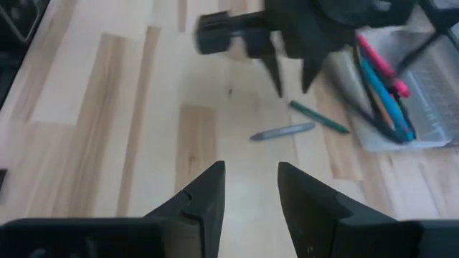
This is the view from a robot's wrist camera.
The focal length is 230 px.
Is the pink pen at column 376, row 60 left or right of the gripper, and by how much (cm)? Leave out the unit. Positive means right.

+21.2

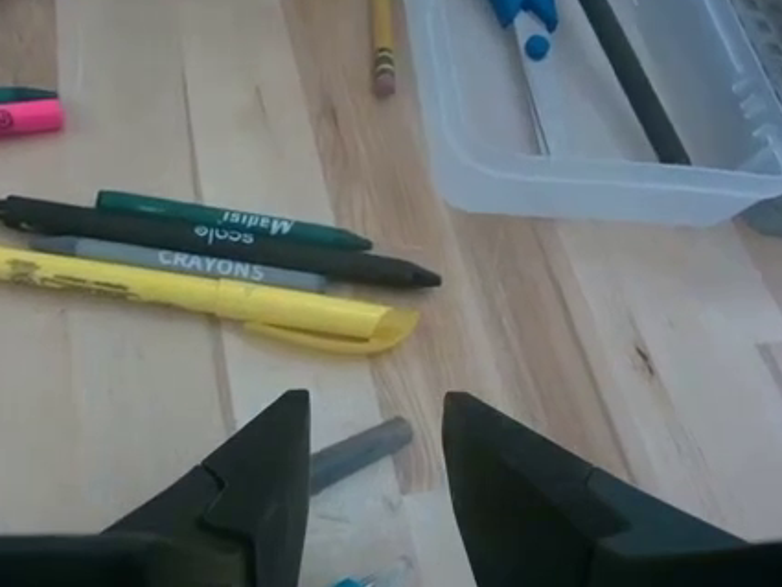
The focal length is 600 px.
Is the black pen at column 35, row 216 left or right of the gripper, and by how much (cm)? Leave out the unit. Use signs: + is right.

-9.5

